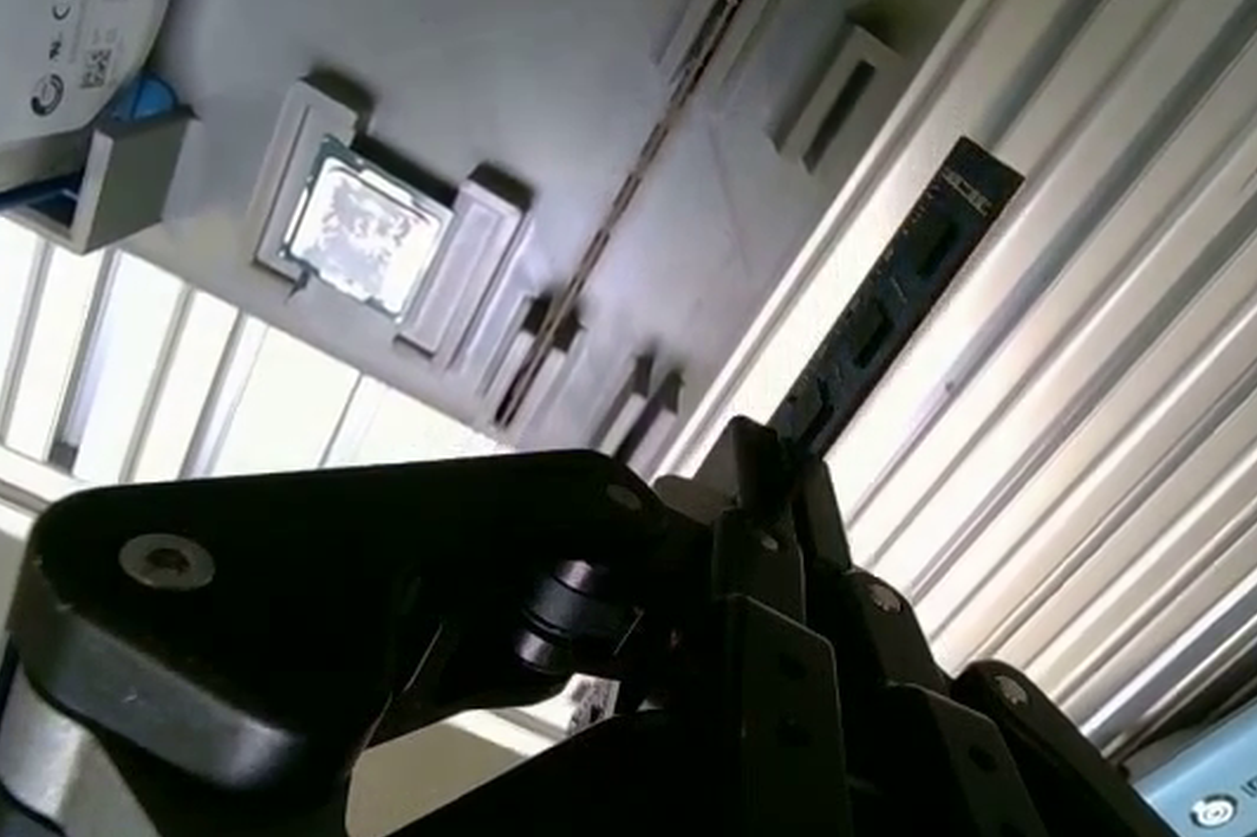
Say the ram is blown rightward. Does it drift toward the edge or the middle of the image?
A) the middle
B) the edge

B

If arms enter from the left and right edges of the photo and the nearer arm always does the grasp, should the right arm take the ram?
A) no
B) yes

B

